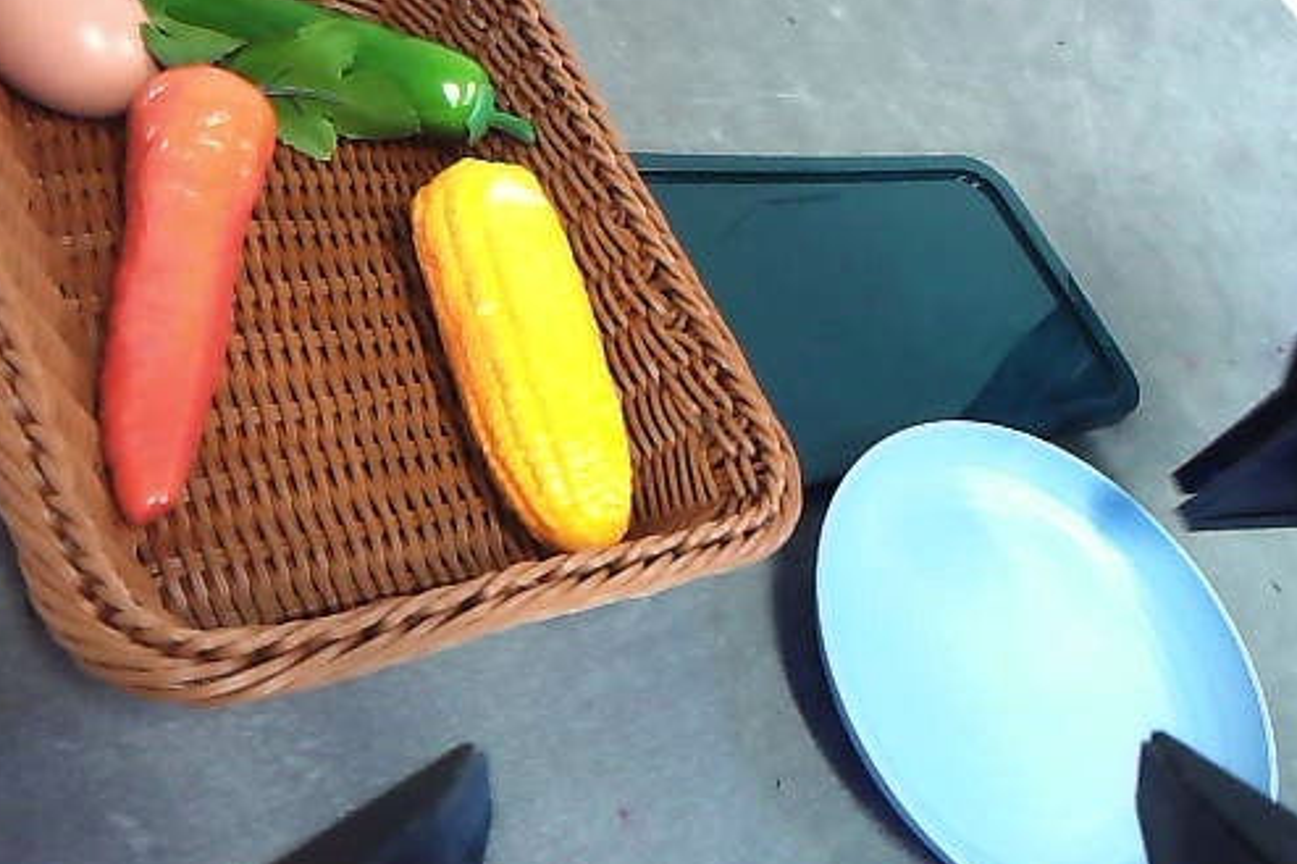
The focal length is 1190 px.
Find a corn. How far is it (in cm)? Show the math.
Position in the image: (510, 298)
Edges: (458, 377), (598, 331)
Span in the image = √((598 − 458)² + (377 − 331)²) = 147 px
Actual span ≈ 4.3 cm
Distance = focal length × actual span ÷ span in the image = 1190 × 4.3 ÷ 147 = 34.8 cm
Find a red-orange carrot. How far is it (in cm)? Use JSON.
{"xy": [200, 127], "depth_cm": 33.4}
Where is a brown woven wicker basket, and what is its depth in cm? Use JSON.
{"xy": [340, 542], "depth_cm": 33.2}
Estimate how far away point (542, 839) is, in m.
0.327
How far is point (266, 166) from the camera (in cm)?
35.0
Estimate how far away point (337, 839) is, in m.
0.099
